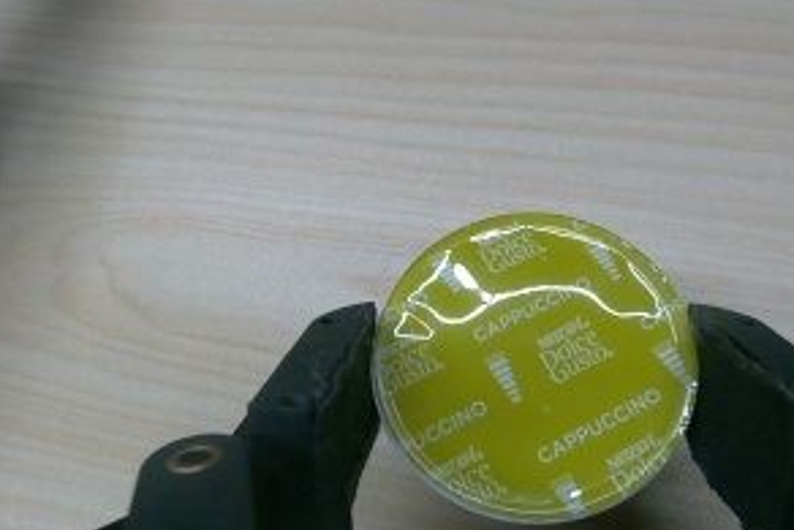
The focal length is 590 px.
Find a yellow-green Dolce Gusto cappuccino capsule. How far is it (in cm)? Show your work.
Location: (537, 362)
Endpoints: (373, 368), (694, 368)
Size in pixels = 694 - 373 = 321 px
Actual size ≈ 4.5 cm
Depth = focal length × actual size / size in pixels = 590 × 4.5 / 321 = 8.3 cm
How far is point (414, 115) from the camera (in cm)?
16.6
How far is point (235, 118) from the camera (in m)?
0.170
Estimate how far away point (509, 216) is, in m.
0.089
